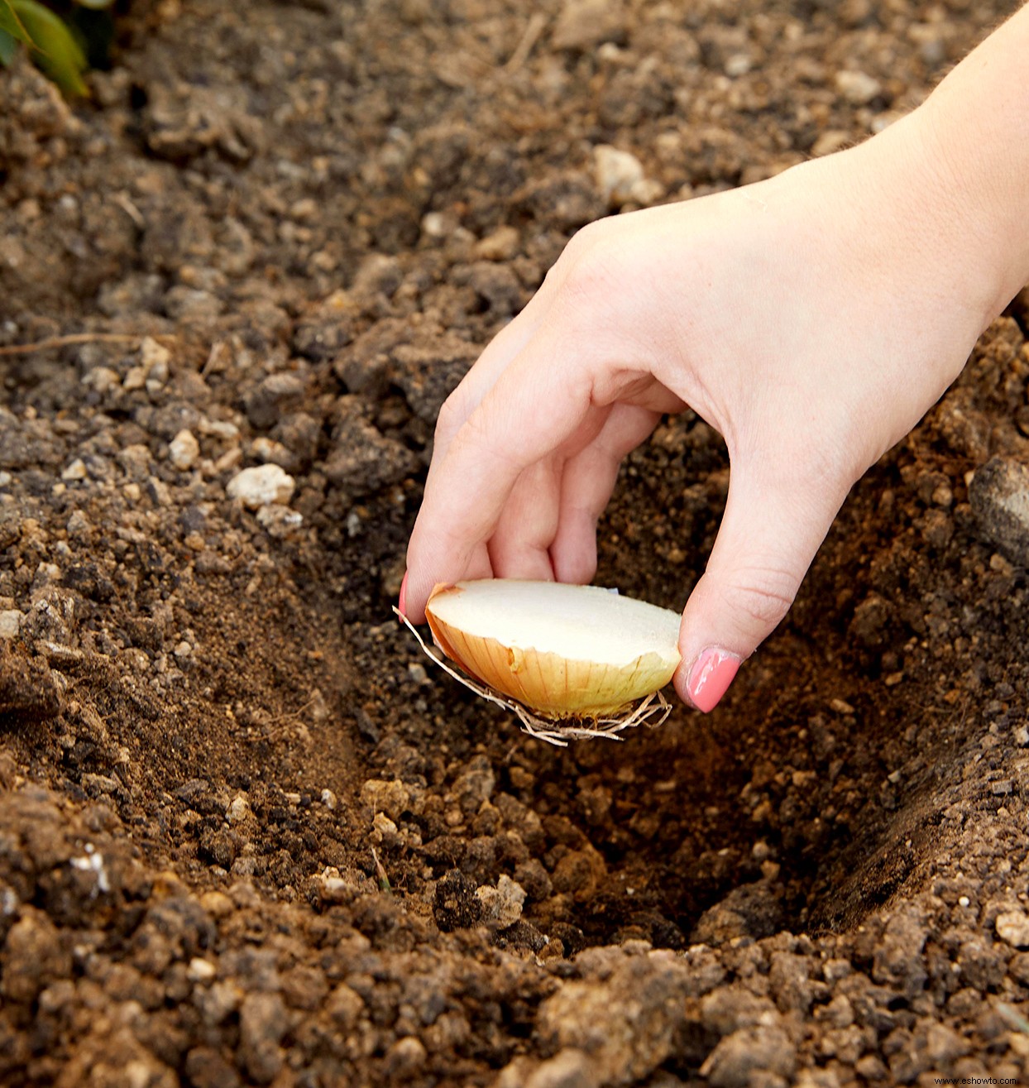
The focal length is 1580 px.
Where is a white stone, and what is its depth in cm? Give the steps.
Location: (261, 486)
Edge pixels: (227, 489), (296, 484)
Size in the image = sqrt((296 - 227)^2 + (489 - 484)^2) = 69 px
Physical size ≈ 2.0 cm
Depth = focal length * physical size / size in the image = 1580 * 2.0 / 69 = 45.8 cm
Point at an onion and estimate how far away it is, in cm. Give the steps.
Location: (556, 644)
Edge pixels: (428, 618), (676, 666)
Size in the image = sqrt((676 - 428)^2 + (666 - 618)^2) = 253 px
Physical size ≈ 6.3 cm
Depth = focal length * physical size / size in the image = 1580 * 6.3 / 253 = 39.3 cm
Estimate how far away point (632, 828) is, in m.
0.43
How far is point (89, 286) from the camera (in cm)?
49.3
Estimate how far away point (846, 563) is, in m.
0.45
